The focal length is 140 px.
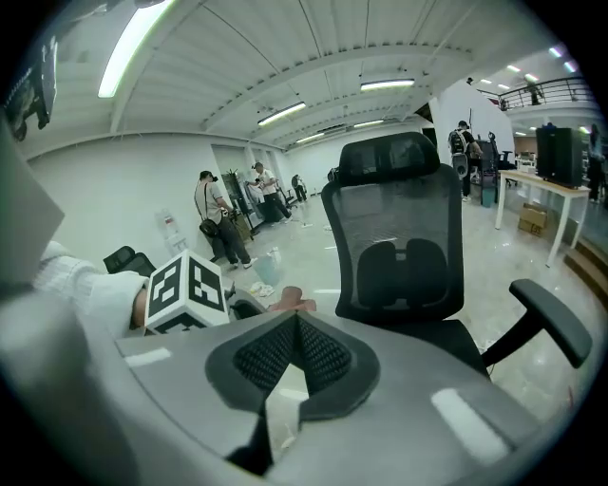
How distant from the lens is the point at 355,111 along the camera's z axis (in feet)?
12.632

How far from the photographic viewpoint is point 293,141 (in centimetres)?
502.4

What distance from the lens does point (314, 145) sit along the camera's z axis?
5.059m

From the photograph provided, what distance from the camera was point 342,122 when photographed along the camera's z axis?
4292 mm

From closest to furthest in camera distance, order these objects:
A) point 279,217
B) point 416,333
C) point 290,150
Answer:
1. point 416,333
2. point 279,217
3. point 290,150

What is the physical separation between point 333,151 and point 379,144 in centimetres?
546.0

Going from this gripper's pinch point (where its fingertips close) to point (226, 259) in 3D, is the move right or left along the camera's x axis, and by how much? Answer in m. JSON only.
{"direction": "left", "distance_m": 1.484}

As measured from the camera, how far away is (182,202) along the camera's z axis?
2256 mm

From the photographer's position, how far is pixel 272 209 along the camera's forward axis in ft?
13.113

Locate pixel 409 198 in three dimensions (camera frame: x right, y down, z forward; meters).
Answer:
(0.393, -0.144, 0.428)

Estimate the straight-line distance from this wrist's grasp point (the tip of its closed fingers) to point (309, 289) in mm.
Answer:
1405

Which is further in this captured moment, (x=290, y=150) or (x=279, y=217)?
(x=290, y=150)

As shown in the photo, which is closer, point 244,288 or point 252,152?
point 244,288

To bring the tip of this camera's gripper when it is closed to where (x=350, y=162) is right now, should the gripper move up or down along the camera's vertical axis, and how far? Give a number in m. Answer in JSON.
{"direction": "up", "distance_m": 0.339}

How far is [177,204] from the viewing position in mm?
2145

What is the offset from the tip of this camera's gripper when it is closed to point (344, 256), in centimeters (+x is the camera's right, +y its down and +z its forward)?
(17.6, 1.4, 41.9)

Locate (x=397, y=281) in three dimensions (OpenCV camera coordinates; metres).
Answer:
(0.342, 0.148, 0.434)

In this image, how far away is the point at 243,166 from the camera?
4149 mm

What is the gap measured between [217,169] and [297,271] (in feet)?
10.596

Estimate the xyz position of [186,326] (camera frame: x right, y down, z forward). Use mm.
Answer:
(-111, 85, 106)

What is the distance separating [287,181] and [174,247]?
4748 mm

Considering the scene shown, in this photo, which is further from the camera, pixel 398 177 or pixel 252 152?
pixel 252 152

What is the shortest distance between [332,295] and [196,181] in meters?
3.307

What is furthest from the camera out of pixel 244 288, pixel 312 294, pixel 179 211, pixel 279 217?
pixel 279 217

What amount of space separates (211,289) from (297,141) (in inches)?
248.62

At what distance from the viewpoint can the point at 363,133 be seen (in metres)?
4.419

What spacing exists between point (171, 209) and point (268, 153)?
437.6 cm
